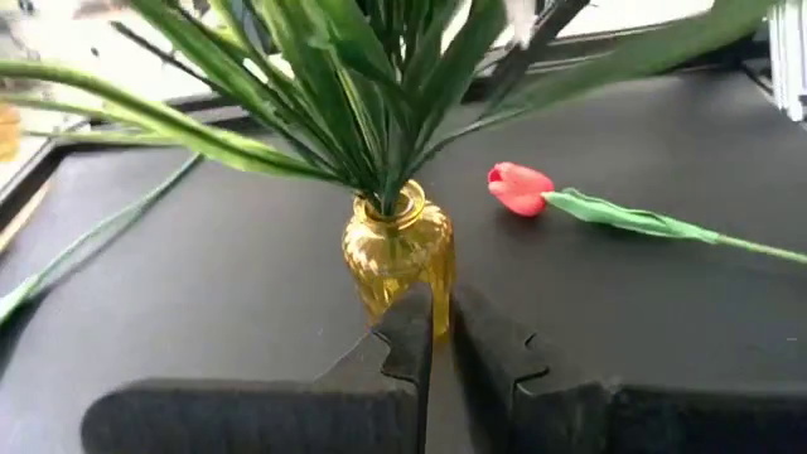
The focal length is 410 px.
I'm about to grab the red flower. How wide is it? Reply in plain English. The estimated width of the red flower is 42 mm.
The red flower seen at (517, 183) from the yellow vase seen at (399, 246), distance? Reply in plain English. The red flower seen at (517, 183) and the yellow vase seen at (399, 246) sit about 130 mm from each other.
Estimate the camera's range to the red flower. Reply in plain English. From the viewpoint of this photo, the red flower is 279 mm away.
